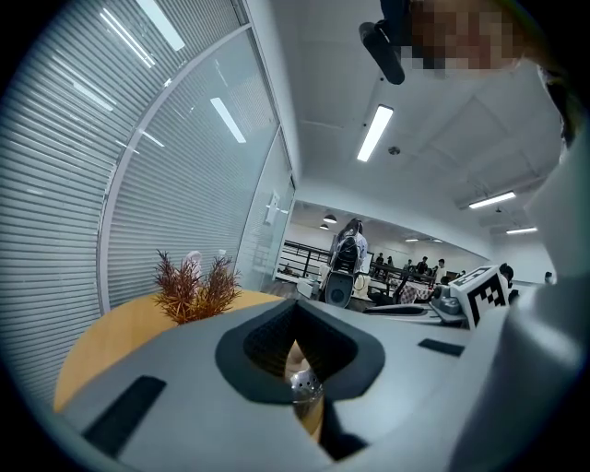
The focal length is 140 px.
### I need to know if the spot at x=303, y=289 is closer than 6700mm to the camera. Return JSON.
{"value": true}

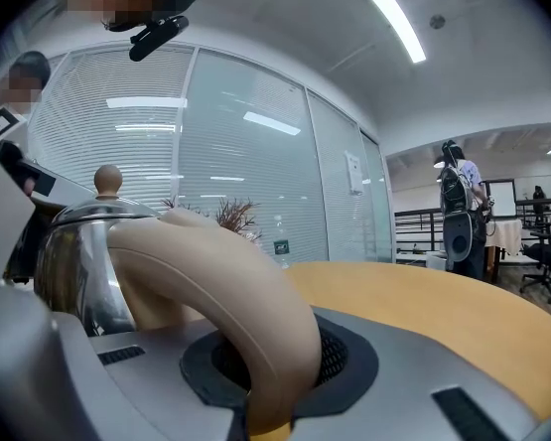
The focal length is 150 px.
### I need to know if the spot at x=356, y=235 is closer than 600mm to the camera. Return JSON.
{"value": false}

